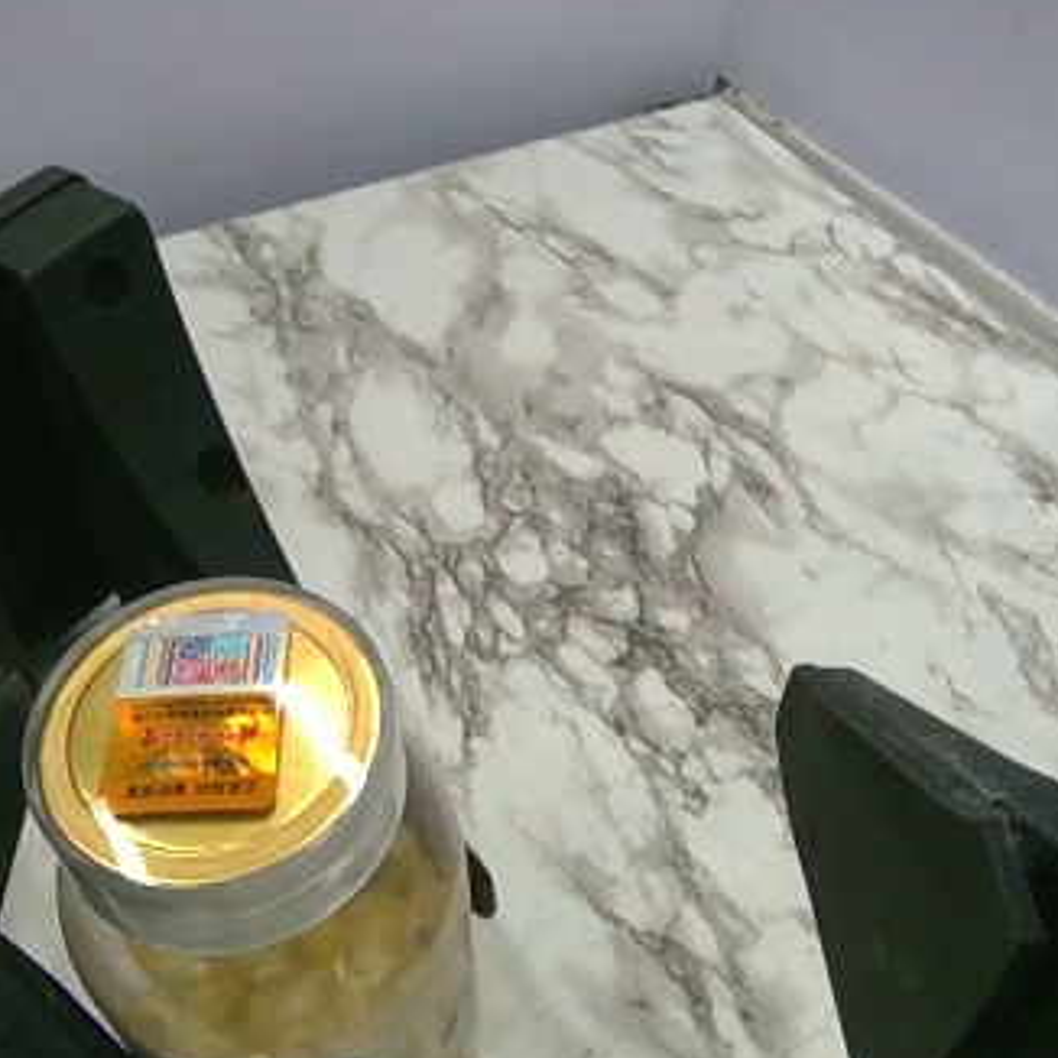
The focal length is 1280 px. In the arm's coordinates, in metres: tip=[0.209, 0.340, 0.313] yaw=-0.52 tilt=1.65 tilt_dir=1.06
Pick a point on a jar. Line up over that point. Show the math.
Jar: at (267, 903)
Going straight down, the gripper lands: below the image
Gap right in the image ≈ -0.014 m
Gap up in the image ≈ -0.029 m, after correcting for the viewing angle (in raw pixels, the point is above the landing spot)
Image right, in the arm's axes = (cos(yaw), sin(yaw)) = (cos(-0.52), sin(-0.52)) = (0.868, -0.497)
Image up, in the arm's axes = (-sin(yaw), cos(yaw)) = (0.497, 0.868)
Move = gap right × image right + gap up × image up = -0.014 × (0.868, -0.497) + (-0.029) × (0.497, 0.868) = (-0.027, -0.018) m
Target = tip + move = (0.209, 0.340) + (-0.027, -0.018) = (0.182, 0.322) m
Length of the move = √((-0.027)² + (-0.018)²) = 0.032 m
Lined up already (within 0.02 m)? 0.032 ≥ 0.02, so no
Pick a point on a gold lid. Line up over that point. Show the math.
Gold lid: at (332, 689)
Going straight down, the gripper lands: below the image
Gap right in the image ≈ -0.008 m
Gap up in the image ≈ -0.008 m, after correcting for the viewing angle (in raw pixels, the point is above the landing spot)
Image right, in the arm's axes = (cos(yaw), sin(yaw)) = (cos(-0.52), sin(-0.52)) = (0.868, -0.497)
Image up, in the arm's axes = (-sin(yaw), cos(yaw)) = (0.497, 0.868)
Move = gap right × image right + gap up × image up = -0.008 × (0.868, -0.497) + (-0.008) × (0.497, 0.868) = (-0.011, -0.003) m
Target = tip + move = (0.209, 0.340) + (-0.011, -0.003) = (0.198, 0.337) m
Length of the move = √((-0.011)² + (-0.003)²) = 0.011 m
Lined up already (within 0.02 m)? 0.011 < 0.02, so yes
